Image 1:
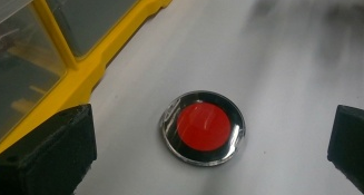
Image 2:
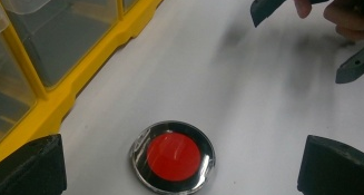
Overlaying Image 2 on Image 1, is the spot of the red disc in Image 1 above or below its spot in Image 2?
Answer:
above
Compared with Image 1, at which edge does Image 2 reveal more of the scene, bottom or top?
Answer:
top
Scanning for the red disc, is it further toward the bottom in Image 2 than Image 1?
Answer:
yes
